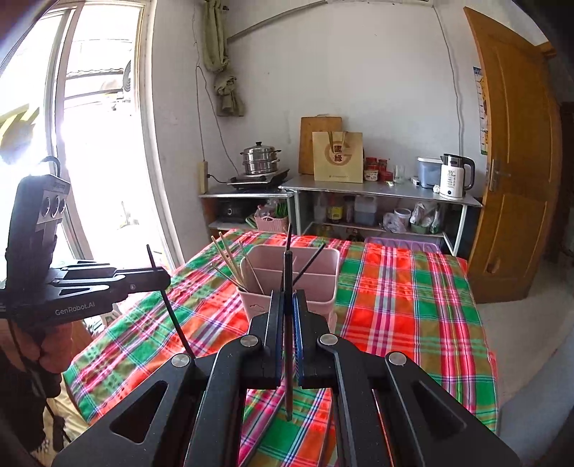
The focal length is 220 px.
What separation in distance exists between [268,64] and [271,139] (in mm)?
673

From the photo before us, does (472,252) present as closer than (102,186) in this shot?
Yes

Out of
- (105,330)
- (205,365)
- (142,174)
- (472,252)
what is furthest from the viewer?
(142,174)

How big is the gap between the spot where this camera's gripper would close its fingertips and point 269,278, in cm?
22.1

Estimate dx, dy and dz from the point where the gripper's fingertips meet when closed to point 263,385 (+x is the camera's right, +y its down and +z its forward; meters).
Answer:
(-0.009, 0.015, -0.063)

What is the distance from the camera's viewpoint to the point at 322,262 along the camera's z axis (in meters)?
0.36

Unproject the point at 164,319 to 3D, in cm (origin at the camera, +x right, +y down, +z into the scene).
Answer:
(-26.4, 17.0, 40.8)

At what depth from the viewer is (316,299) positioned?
33.4 cm

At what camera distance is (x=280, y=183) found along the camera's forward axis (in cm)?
152.6

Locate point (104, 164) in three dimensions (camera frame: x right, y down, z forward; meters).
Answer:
(-2.468, -1.045, 2.113)

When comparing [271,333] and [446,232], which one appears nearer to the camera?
[271,333]

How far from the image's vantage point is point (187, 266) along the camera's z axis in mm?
595

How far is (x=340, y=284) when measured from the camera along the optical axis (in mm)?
478

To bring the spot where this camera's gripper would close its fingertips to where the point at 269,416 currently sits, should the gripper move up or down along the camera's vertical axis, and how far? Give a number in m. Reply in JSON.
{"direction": "down", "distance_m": 0.203}

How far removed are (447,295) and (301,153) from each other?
56.42 inches

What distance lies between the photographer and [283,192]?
1294 mm

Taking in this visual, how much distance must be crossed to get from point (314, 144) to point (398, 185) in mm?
582

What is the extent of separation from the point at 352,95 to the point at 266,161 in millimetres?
789

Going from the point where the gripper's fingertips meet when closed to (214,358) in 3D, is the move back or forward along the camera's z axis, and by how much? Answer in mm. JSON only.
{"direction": "back", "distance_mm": 56}

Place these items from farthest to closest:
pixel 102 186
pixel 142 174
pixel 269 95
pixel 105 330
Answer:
pixel 102 186 > pixel 269 95 > pixel 142 174 > pixel 105 330

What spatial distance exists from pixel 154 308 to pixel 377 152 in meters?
1.56

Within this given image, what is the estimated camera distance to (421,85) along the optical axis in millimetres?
1015

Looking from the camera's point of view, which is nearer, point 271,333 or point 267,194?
point 271,333

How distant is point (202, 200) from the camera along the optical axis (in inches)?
61.65

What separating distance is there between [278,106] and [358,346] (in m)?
1.71

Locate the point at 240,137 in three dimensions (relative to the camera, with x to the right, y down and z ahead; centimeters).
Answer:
(-38.3, -88.3, 172.1)

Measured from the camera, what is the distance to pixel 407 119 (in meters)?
1.18
